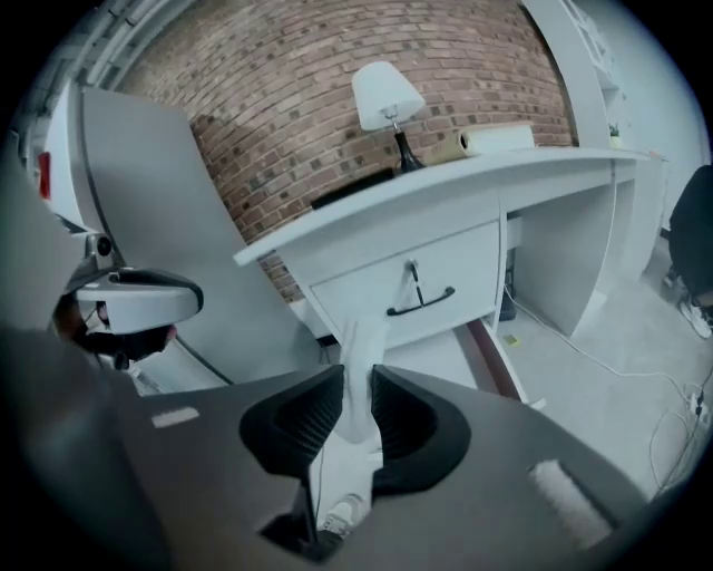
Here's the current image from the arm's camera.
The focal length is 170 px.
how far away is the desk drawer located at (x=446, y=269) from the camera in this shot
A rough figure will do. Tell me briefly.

Around 24 cm.

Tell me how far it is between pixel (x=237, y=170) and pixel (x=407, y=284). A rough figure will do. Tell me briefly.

Best guess: 84 cm.

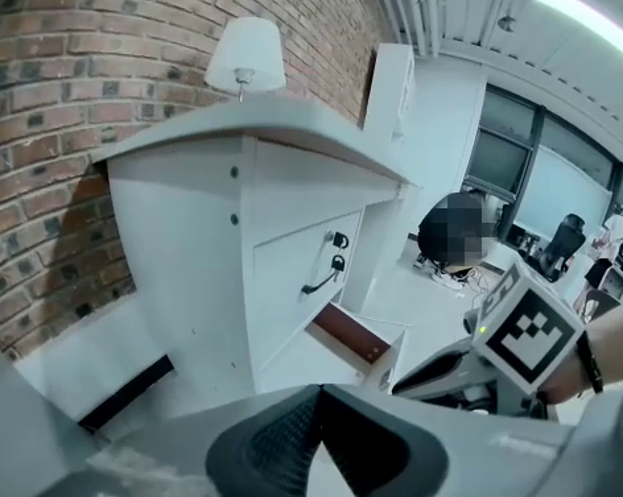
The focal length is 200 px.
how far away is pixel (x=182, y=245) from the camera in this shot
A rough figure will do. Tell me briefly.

Around 19 cm.

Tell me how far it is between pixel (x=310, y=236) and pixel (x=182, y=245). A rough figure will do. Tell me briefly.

Best guess: 15 cm.

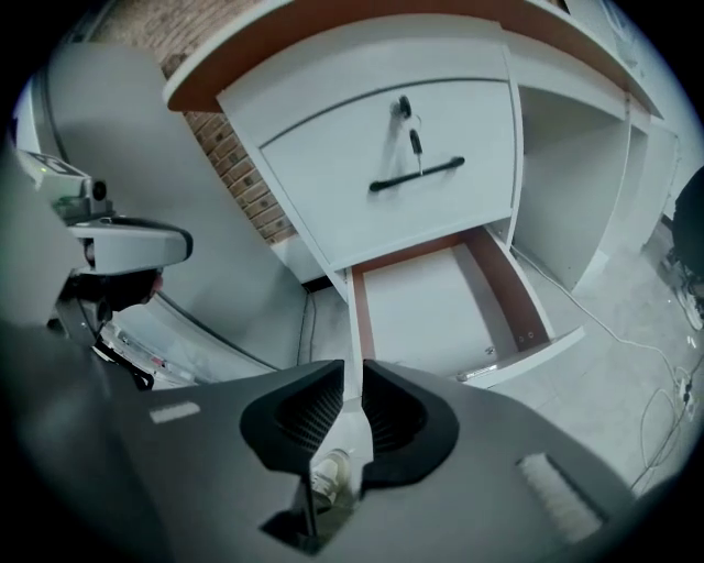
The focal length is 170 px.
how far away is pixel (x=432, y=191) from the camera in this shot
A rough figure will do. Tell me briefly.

Around 19 cm.

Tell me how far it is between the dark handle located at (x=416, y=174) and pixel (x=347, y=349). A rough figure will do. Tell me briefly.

Best guess: 66 cm.

